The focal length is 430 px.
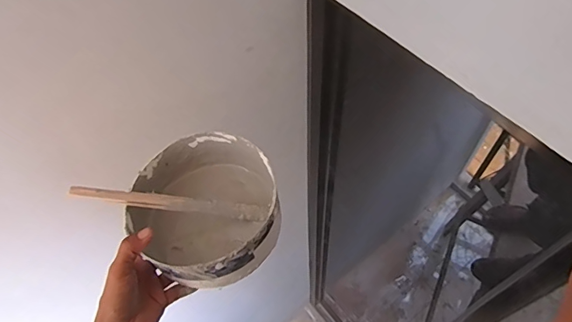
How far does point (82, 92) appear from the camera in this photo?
60.3 centimetres

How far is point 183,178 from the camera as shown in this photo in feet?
1.948

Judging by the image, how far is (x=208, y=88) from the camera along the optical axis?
722 millimetres

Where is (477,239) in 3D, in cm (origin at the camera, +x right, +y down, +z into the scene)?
(115.5, 47.6, 260.5)

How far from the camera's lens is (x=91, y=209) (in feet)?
2.330

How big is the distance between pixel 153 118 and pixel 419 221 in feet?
7.159

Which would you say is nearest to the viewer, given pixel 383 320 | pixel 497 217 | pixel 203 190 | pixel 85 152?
pixel 203 190

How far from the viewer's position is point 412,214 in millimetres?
2579

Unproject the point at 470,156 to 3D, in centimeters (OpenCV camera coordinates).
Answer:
(106.9, -2.3, 250.2)

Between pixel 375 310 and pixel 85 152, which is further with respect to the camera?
pixel 375 310

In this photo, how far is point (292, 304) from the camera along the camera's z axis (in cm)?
213.7

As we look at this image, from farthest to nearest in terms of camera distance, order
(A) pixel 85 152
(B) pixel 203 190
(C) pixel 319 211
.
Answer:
1. (C) pixel 319 211
2. (A) pixel 85 152
3. (B) pixel 203 190

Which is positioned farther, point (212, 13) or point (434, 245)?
point (434, 245)

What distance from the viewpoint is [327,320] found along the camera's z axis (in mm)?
2438

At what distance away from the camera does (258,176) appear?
0.596 meters

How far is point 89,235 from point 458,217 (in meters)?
2.186

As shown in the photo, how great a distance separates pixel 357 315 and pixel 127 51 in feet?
7.154

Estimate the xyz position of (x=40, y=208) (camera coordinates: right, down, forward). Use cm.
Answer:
(-37.3, 7.2, 65.7)

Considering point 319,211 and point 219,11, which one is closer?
point 219,11

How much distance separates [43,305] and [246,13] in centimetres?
56.6

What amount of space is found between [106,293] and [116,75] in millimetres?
311

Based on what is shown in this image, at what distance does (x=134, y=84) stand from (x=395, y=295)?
2200 millimetres

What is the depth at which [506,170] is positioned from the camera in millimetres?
1858
